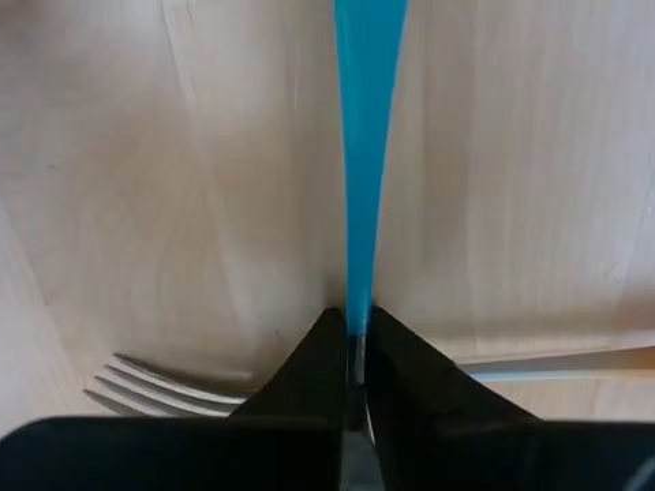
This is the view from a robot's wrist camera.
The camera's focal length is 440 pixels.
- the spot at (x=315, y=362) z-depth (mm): 75
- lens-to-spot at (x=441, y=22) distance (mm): 84
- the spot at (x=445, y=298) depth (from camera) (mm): 113
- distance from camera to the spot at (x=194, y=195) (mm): 98
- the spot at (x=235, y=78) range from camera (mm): 87
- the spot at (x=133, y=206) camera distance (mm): 99
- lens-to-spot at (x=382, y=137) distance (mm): 91
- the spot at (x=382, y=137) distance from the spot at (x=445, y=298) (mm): 45
